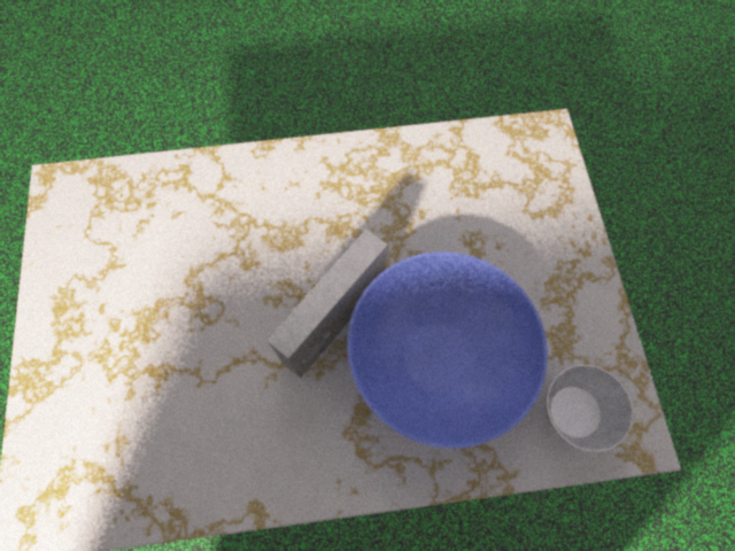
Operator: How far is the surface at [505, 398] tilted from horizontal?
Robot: roughly 46 degrees
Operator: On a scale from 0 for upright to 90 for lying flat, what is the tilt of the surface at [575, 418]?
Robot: roughly 90 degrees
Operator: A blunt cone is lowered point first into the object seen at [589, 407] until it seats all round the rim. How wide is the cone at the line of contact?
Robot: roughly 9.4 centimeters
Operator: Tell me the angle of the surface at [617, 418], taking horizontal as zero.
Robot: roughly 68 degrees
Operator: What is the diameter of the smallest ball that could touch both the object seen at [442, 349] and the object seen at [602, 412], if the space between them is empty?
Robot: roughly 1.9 centimeters
